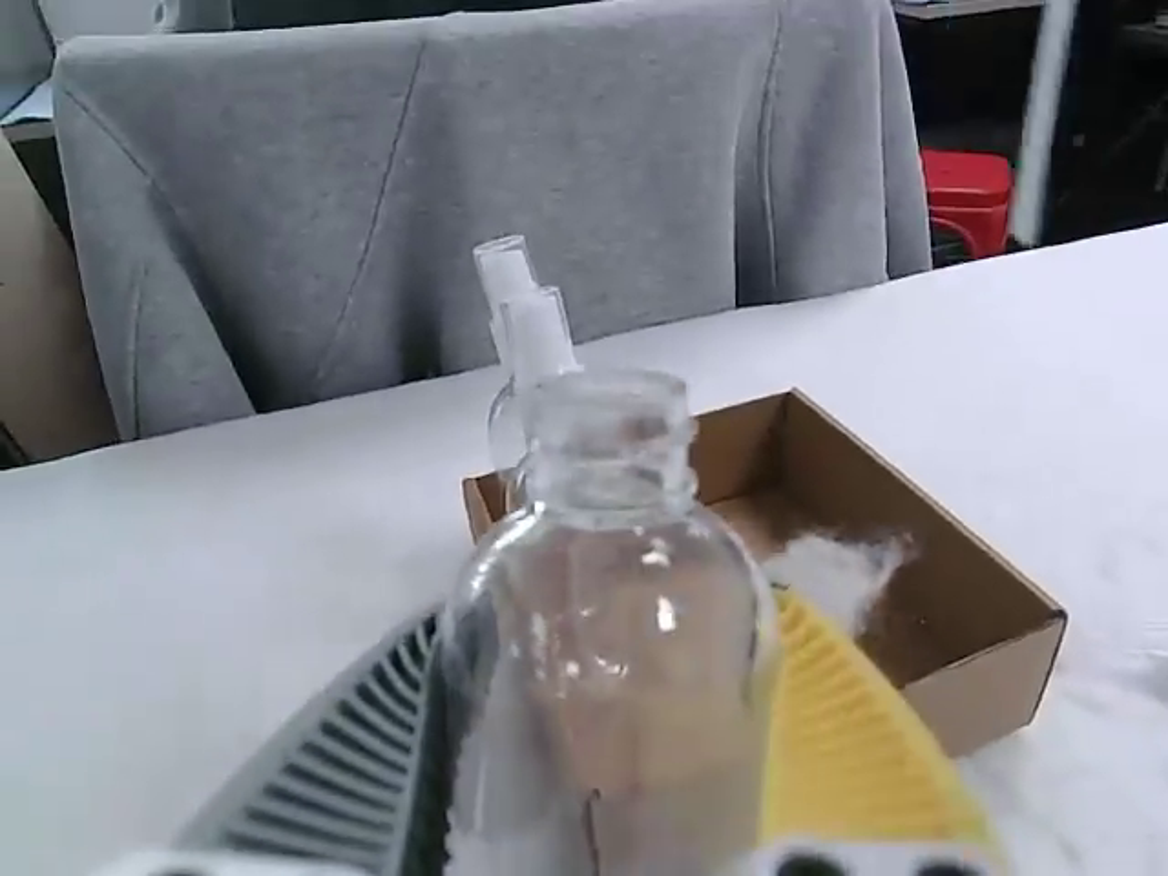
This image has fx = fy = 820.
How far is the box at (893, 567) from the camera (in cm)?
31.1
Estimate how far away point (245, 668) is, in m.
0.331
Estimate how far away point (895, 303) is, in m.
0.548
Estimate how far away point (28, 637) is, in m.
0.357
